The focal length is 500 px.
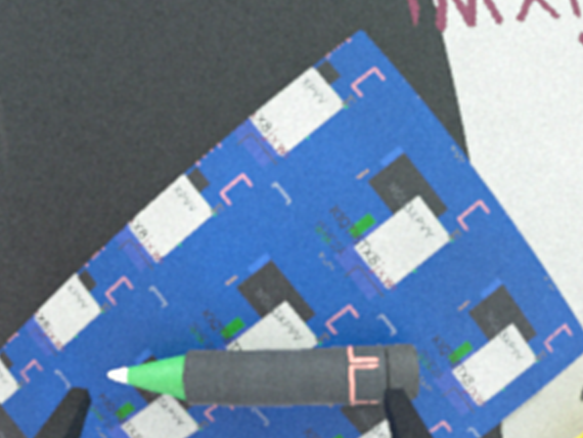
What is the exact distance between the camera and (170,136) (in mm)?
160

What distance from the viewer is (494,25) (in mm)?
149

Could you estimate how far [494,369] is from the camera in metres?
0.144

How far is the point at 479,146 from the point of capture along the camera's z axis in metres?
0.152

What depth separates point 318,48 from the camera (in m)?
0.154

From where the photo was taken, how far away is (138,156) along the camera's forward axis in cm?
16.1

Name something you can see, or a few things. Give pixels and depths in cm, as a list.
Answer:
- marker (281, 375): 13.3 cm
- book (291, 267): 14.7 cm

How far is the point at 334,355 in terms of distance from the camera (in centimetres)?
13.6

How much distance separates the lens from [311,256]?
0.480ft
